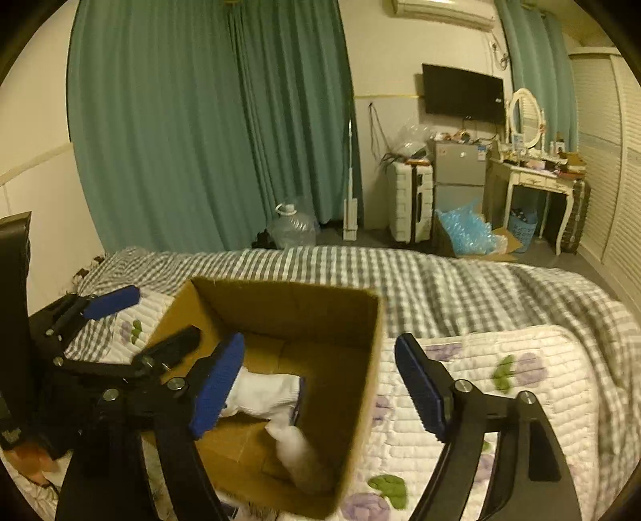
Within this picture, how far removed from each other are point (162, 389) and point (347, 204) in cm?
194.8

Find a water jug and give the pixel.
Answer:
[291,228]

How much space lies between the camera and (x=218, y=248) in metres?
1.53

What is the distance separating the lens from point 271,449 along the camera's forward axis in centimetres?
21.1

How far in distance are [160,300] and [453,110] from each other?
204.4 cm

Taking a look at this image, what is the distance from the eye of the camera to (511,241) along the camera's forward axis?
47.98 inches

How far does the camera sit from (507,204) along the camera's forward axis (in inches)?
52.58

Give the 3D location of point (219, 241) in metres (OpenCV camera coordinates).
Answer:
(-0.672, -0.187, 1.551)

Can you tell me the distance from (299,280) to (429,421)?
1.178 ft

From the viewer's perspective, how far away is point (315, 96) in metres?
1.63

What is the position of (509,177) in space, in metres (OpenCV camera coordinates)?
(1.306, -0.635, 1.245)

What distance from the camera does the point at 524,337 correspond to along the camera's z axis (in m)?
0.21

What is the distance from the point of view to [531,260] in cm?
133.2

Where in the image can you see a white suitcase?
(409,204)

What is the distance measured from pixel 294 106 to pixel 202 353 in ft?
6.56

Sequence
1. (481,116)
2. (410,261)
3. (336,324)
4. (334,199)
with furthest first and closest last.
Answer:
(334,199) → (481,116) → (410,261) → (336,324)

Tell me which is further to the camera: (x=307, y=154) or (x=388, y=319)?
(x=307, y=154)

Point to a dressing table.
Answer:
(529, 176)

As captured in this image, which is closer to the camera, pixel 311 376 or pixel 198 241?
pixel 311 376

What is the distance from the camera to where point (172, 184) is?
108.2 cm
